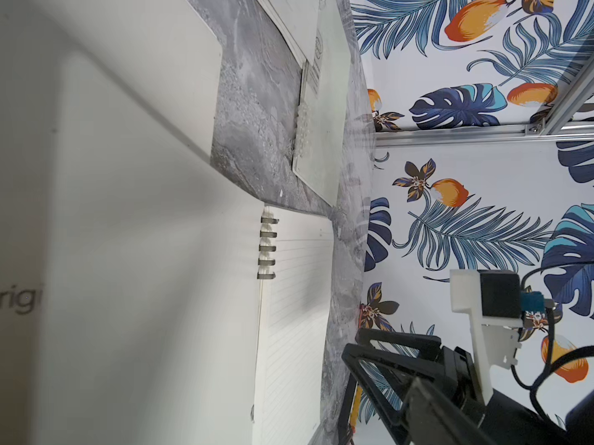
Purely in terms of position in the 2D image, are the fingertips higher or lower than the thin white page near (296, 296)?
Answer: In the 2D image, the fingertips appear lower than the thin white page near (296, 296).
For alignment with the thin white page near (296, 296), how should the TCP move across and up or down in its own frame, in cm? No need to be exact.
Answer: The gripper should go 1 centimetre to the left and 9 centimetres down.
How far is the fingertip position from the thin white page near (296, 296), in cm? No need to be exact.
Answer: I estimate 19 centimetres.
